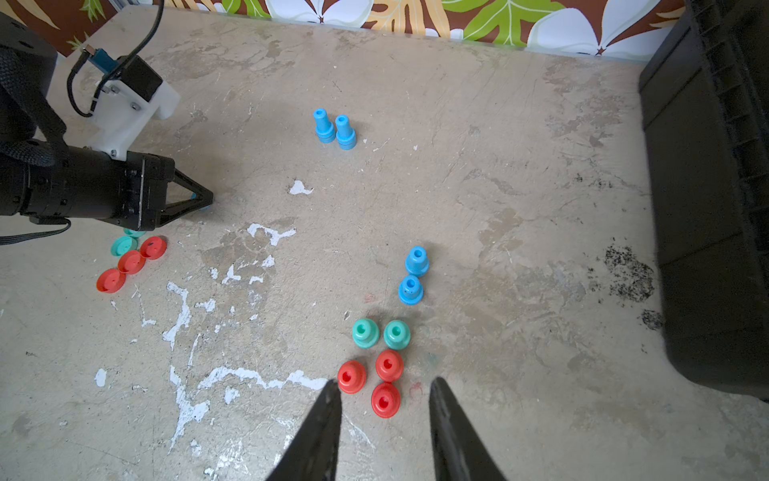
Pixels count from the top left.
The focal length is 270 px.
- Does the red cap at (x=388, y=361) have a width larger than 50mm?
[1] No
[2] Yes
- 1
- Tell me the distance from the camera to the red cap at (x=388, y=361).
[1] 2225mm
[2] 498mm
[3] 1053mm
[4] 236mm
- 4
